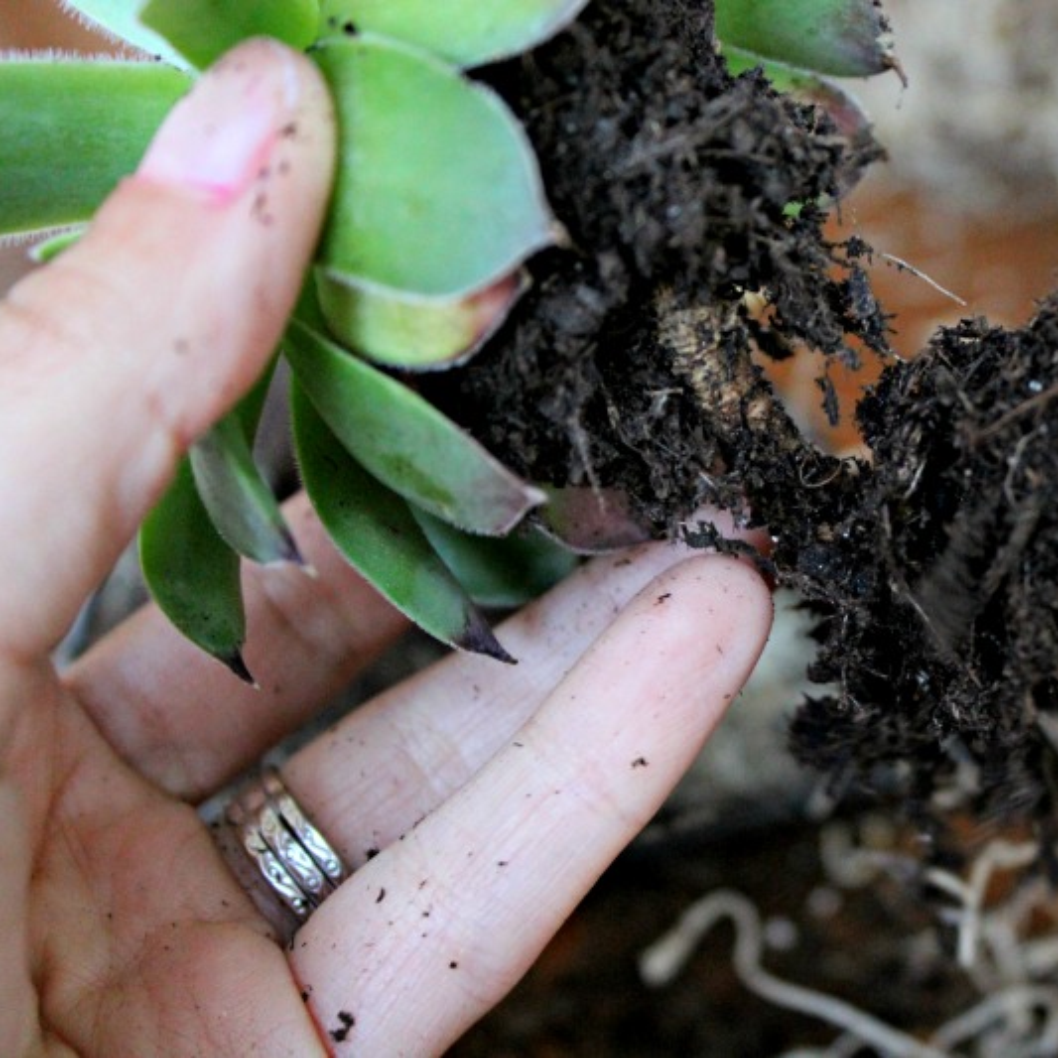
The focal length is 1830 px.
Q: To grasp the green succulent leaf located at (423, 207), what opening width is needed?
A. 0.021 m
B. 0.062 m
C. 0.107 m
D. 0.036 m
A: A
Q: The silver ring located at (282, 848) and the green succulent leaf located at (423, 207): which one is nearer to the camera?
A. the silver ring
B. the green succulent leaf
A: B
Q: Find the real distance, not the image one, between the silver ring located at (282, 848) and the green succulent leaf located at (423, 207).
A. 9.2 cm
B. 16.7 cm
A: A
